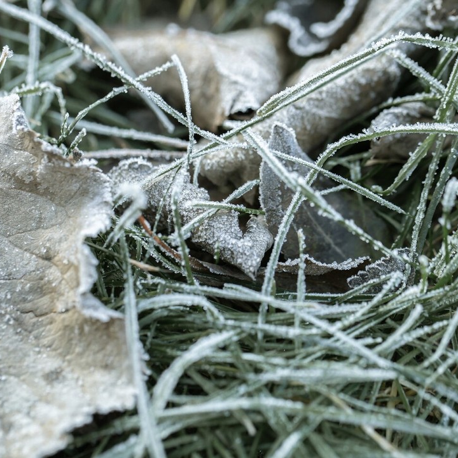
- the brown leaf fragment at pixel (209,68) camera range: 22 cm
